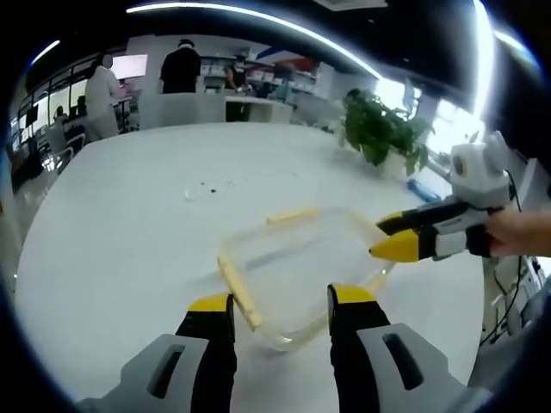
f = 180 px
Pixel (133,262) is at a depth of 0.167 meters.
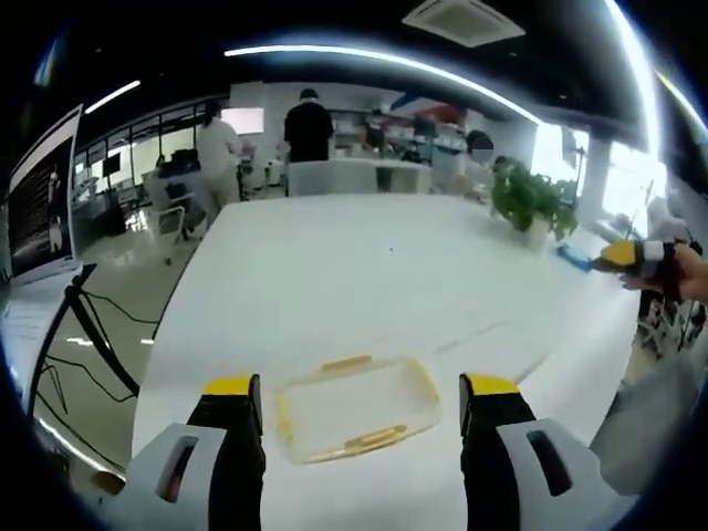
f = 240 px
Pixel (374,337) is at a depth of 0.327 meters.
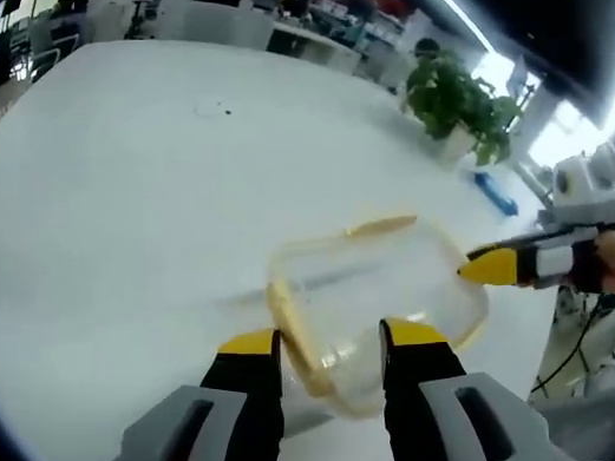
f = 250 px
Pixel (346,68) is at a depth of 2.416 meters.
